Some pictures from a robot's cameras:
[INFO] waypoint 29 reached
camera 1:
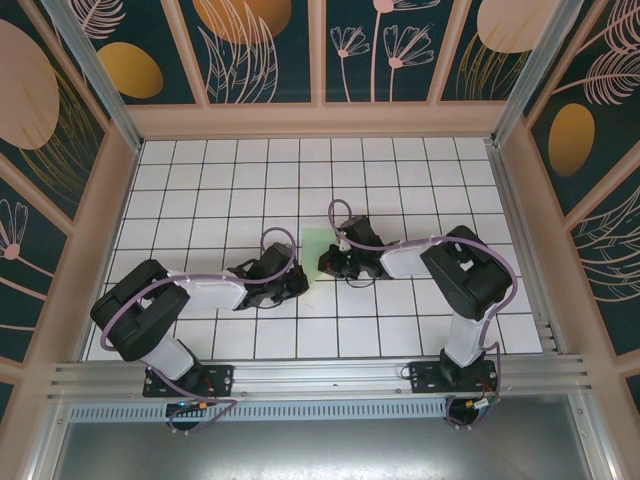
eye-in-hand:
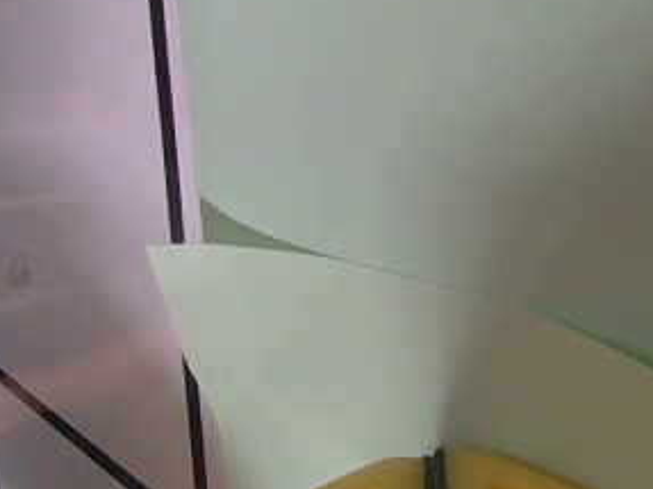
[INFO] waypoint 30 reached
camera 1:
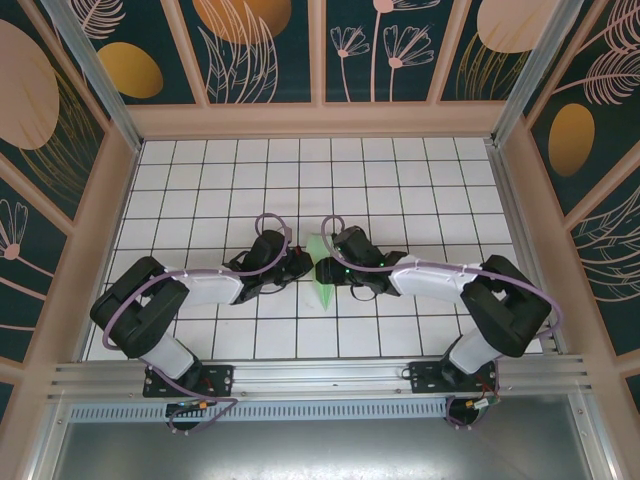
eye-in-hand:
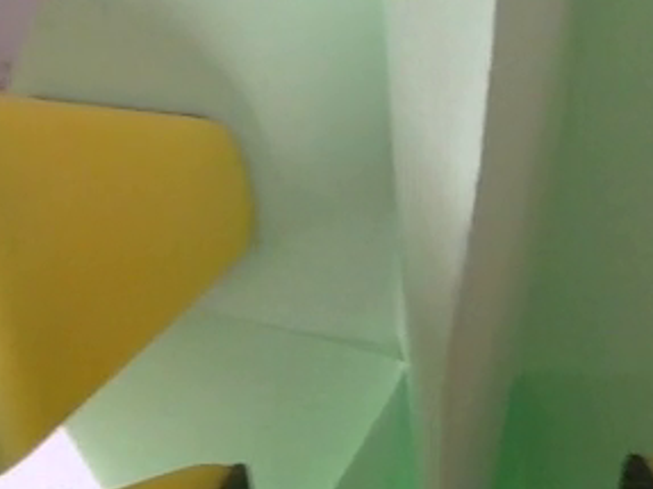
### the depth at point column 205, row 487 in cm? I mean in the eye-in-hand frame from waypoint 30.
9.0 cm

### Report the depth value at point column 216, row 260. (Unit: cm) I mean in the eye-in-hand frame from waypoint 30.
10.6 cm

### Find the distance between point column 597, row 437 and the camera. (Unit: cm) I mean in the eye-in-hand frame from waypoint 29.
8.0 cm

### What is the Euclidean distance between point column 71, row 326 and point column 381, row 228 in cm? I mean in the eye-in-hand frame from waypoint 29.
9.4 cm

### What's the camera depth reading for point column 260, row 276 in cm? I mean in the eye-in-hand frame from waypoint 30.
12.2 cm

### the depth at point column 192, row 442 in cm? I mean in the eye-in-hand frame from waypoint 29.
14.4 cm

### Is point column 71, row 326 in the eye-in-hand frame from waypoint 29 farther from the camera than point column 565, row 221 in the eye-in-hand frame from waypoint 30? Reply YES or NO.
YES

